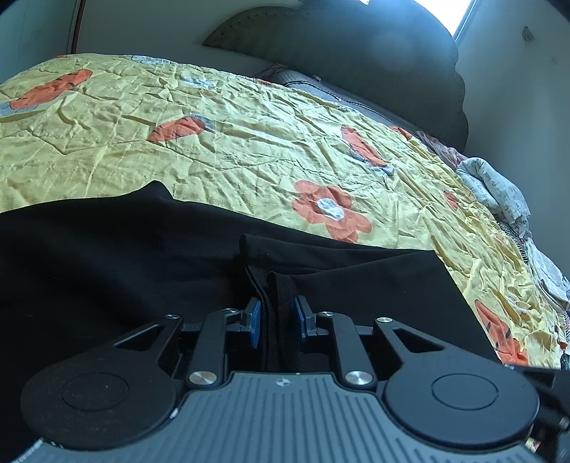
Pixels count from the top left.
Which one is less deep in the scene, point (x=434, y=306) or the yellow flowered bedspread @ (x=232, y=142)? Point (x=434, y=306) is nearer the lens.
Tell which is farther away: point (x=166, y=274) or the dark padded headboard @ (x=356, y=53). The dark padded headboard @ (x=356, y=53) lies farther out.
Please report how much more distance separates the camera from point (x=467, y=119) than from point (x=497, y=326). It's 1.295 m farther away.
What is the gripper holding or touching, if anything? The gripper appears to be pinching a fold of black cloth.
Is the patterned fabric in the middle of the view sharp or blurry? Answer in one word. Sharp
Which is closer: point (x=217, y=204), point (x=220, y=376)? The closer one is point (x=220, y=376).
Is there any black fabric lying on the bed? Yes, black fabric is spread out on the bed.
